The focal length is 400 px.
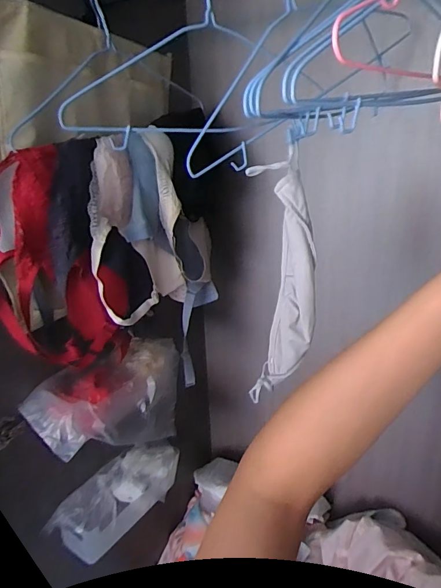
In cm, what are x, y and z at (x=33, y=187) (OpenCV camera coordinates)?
(-23.3, -13.2, 50.1)

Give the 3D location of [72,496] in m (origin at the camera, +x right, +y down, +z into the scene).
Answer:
(-0.277, 0.378, 0.750)

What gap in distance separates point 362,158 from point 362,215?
0.10 metres

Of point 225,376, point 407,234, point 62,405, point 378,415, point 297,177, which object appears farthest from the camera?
point 225,376

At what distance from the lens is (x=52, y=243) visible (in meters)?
0.54

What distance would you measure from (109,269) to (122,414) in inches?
10.12

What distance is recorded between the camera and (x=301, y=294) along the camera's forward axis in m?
0.41

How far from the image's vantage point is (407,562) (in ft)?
2.68

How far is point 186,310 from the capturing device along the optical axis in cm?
80.6

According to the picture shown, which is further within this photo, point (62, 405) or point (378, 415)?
point (62, 405)

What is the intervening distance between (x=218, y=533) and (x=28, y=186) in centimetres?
44.0

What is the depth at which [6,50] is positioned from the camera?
492mm

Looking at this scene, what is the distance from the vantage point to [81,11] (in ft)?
1.91

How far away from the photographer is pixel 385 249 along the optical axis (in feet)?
2.56

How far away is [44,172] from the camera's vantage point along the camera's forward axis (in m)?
0.51

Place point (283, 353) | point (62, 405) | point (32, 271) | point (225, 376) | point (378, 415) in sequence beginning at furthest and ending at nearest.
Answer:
point (225, 376)
point (62, 405)
point (32, 271)
point (283, 353)
point (378, 415)

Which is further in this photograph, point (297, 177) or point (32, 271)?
point (32, 271)

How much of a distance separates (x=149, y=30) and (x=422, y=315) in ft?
2.82

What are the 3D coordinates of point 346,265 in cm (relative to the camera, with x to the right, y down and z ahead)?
(25.4, -5.6, 80.6)

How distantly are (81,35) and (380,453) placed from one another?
0.98 m

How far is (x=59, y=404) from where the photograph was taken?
622mm

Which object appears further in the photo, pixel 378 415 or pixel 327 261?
pixel 327 261

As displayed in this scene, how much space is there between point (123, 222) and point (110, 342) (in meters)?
0.20
